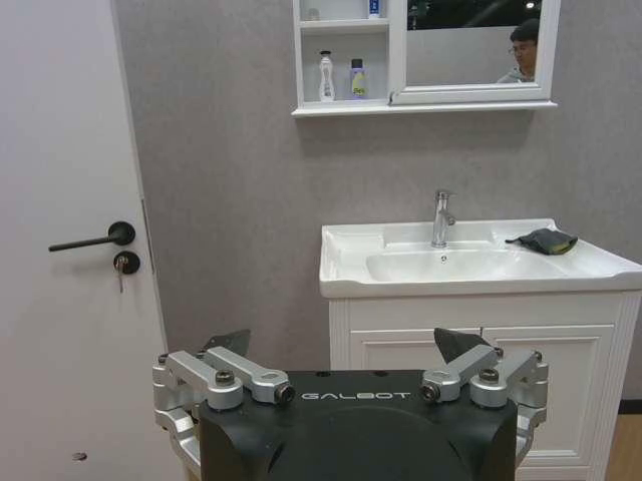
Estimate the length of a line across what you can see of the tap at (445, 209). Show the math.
Real span ≈ 19.8 cm
Edge pixels: (442, 248), (447, 189)
Span in the image = √((447 − 442)² + (248 − 189)²) = 59 px
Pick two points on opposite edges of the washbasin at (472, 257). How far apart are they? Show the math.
Real span ≈ 78.6 cm
Edge pixels: (321, 262), (611, 253)
Span in the image = √((611 − 321)² + (262 − 253)²) = 290 px
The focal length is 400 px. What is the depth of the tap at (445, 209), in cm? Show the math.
Distance from the camera = focal length × real span ÷ span in the image = 400 × 19.8 ÷ 59 = 134.2 cm
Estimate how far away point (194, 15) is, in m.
1.215
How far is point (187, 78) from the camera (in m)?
1.266
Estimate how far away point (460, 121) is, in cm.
128.8
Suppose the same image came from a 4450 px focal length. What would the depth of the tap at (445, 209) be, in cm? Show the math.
Distance from the camera = focal length × real span ÷ span in the image = 4450 × 19.8 ÷ 59 = 1493.4 cm
